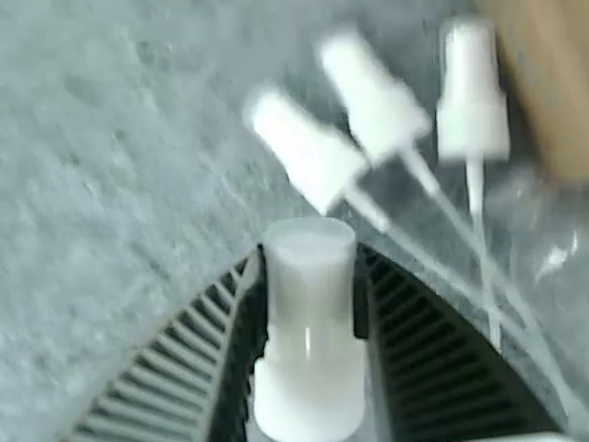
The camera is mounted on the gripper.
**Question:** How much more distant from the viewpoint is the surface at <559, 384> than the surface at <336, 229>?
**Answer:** 5.2 centimeters

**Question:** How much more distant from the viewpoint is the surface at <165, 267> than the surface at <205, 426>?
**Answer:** 12.8 centimeters

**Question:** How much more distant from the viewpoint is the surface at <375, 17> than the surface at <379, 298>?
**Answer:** 8.3 centimeters

